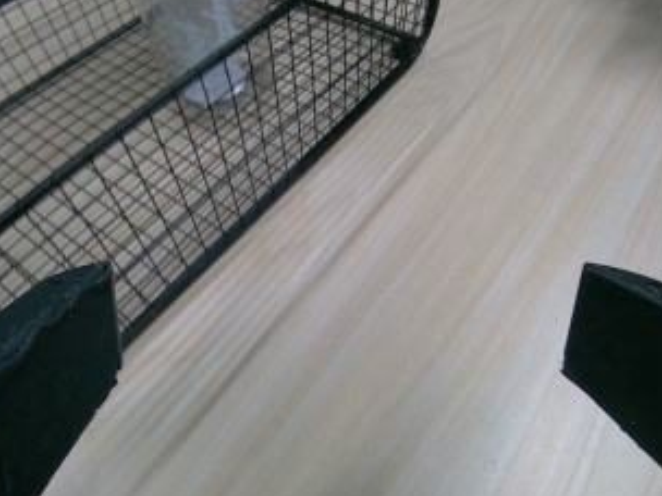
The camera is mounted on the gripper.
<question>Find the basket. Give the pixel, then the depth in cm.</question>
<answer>(55, 216), 26.5 centimetres</answer>
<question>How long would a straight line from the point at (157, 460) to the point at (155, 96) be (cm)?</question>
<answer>About 14.7 centimetres</answer>
